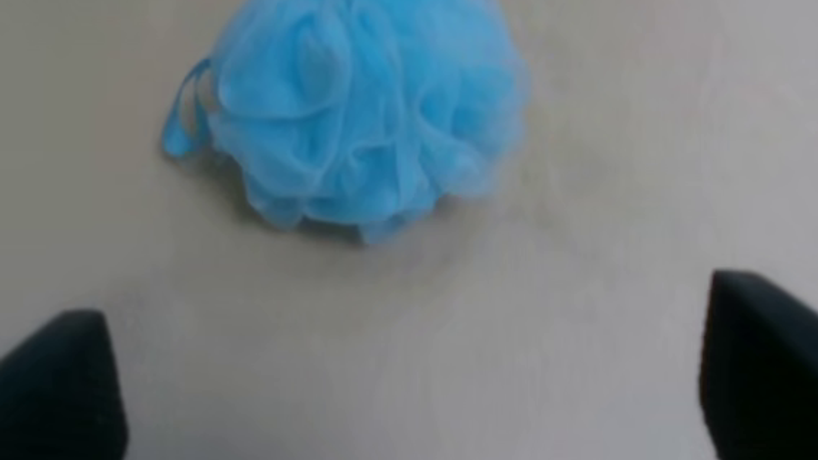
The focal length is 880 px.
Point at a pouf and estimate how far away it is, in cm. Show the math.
Position in the image: (370, 84)
Endpoints: (246, 3), (492, 169)
Size in pixels = √((492 - 246)² + (169 - 3)²) = 297 px
True size ≈ 12.4 cm
Distance from the camera = focal length · true size / size in pixels = 880 · 12.4 / 297 = 36.7 cm
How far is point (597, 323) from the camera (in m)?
0.389
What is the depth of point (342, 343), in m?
0.386
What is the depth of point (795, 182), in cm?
42.3
